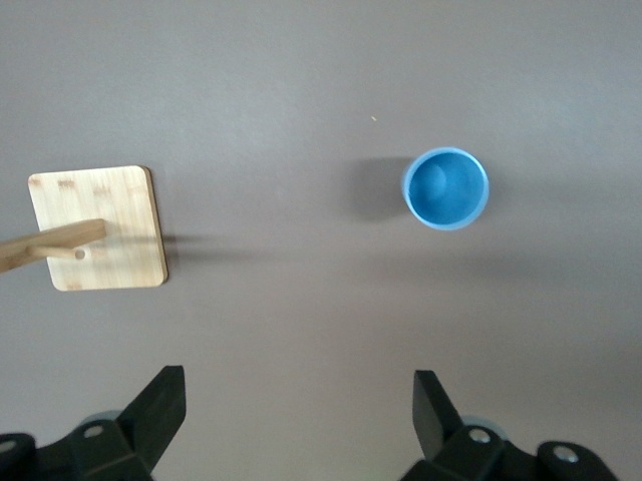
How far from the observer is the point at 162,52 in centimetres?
46.2

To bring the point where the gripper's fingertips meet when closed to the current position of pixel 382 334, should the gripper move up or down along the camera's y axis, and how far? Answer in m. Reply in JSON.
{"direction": "down", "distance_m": 0.059}

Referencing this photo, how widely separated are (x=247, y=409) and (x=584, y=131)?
1.883 feet

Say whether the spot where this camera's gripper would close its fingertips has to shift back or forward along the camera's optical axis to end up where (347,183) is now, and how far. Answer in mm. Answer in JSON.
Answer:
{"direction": "forward", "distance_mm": 320}

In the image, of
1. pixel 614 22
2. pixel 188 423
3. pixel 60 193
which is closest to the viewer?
pixel 614 22

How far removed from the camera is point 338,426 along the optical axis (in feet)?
1.852

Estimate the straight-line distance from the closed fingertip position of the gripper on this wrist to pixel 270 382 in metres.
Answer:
0.418

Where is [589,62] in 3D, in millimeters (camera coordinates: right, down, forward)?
(301, -207, 438)

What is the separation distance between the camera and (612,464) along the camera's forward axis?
0.552 meters

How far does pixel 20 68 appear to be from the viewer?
0.475 metres

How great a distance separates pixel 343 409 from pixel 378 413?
51 mm

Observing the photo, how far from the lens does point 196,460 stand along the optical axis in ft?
1.950

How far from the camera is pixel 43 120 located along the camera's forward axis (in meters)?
0.488

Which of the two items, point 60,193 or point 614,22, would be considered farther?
point 60,193

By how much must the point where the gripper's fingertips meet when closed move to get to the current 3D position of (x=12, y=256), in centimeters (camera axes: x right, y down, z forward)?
(-27.4, -5.2, 18.8)

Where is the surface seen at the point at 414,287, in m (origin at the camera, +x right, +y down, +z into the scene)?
(0.119, 0.055, 0.510)

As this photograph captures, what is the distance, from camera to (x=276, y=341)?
1.768ft

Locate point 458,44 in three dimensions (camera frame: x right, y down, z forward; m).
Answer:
(0.154, -0.229, 0.441)

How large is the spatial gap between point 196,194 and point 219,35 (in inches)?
7.56

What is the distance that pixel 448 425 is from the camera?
4.51 inches

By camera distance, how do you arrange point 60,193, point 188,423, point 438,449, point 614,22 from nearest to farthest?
point 438,449
point 614,22
point 60,193
point 188,423

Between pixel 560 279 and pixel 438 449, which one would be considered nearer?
pixel 438 449

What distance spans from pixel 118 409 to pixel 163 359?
0.117 meters

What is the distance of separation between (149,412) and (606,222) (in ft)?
1.786

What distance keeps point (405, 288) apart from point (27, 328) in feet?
1.780

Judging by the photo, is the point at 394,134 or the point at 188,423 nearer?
the point at 394,134

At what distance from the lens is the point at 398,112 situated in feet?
1.516
